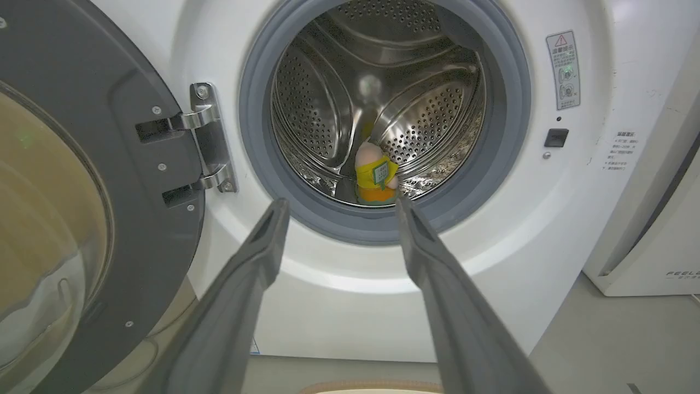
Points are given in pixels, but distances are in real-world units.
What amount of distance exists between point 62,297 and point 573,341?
2.787 ft

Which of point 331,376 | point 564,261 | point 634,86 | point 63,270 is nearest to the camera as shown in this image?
point 63,270

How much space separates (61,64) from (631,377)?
0.974m

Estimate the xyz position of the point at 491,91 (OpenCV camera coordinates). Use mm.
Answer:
(175, -120, 316)

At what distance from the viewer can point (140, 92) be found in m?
0.241

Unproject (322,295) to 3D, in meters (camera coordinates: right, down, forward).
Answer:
(-0.039, 0.168, 0.433)

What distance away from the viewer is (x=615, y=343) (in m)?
0.555

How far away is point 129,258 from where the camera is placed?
0.926 feet

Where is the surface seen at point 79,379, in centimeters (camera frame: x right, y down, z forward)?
(-30.4, 21.5, 28.5)

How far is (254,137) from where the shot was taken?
1.081 feet

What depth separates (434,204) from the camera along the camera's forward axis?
1.311ft

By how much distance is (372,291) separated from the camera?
16.64 inches

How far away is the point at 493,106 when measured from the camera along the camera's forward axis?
32.3cm

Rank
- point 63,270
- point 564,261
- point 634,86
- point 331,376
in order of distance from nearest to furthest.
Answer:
point 63,270 → point 634,86 → point 564,261 → point 331,376

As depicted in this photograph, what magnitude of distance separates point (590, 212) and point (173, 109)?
1.650ft

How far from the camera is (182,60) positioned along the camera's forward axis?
0.283 meters

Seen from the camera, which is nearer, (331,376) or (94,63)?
(94,63)

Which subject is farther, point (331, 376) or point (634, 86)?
point (331, 376)

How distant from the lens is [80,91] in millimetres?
212

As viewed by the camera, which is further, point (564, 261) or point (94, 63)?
point (564, 261)

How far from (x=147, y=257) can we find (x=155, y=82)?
0.616 ft

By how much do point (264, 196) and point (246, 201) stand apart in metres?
0.029

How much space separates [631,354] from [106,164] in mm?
960
